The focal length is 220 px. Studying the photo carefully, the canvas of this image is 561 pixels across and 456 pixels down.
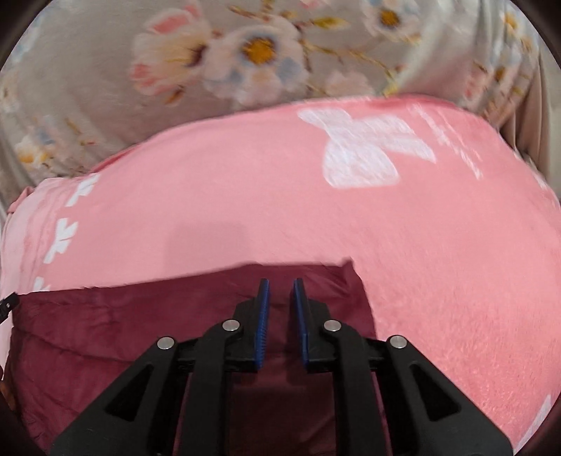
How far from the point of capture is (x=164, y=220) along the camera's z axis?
0.260m

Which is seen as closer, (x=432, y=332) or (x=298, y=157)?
(x=432, y=332)

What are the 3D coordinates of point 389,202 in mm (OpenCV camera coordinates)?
(128, -30, 230)

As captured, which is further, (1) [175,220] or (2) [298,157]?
(2) [298,157]

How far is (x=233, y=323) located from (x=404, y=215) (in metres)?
0.216

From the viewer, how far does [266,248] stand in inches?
8.34

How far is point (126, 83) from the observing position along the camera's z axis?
270 millimetres

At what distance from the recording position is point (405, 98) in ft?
1.293

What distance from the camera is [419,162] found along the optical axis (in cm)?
27.4

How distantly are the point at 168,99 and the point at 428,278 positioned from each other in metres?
0.517

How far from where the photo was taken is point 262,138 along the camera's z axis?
336mm

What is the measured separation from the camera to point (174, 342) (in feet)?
0.216

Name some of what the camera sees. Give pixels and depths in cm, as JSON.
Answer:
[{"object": "pink blanket", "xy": [267, 210], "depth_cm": 24.4}]

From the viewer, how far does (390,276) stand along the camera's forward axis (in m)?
0.172

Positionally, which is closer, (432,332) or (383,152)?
(432,332)

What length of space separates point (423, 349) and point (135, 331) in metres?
0.250

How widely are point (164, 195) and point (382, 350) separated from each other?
32.1cm

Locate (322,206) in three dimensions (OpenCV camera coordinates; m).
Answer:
(0.047, -0.024, 0.238)
